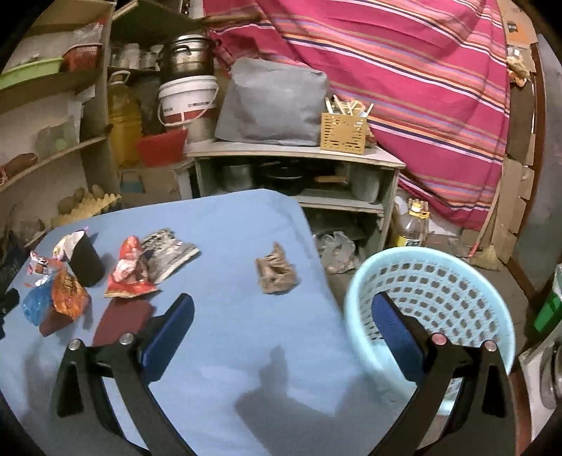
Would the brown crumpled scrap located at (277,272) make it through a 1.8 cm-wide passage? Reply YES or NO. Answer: NO
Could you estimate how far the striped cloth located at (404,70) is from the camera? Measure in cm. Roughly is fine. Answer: Roughly 70 cm.
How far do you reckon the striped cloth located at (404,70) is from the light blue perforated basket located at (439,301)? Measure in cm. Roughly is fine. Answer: About 104 cm apart.
